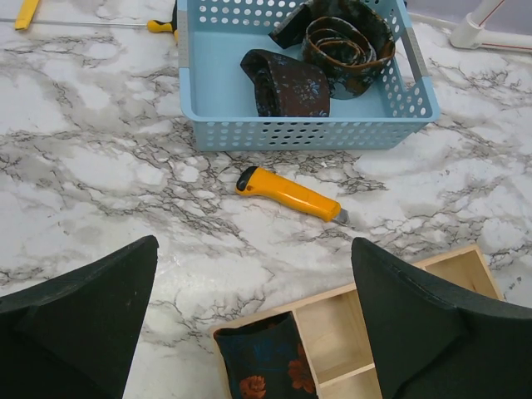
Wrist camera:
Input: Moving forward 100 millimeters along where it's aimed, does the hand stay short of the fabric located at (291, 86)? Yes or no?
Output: yes
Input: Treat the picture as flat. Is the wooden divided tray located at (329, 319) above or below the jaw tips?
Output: below
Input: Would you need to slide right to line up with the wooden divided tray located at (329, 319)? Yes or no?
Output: yes
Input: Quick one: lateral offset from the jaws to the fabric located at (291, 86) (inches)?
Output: 1.3 inches to the right
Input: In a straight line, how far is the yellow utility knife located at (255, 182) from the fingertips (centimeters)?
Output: approximately 23.1 centimeters
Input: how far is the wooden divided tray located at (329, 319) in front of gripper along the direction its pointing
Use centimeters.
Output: approximately 5.2 centimeters
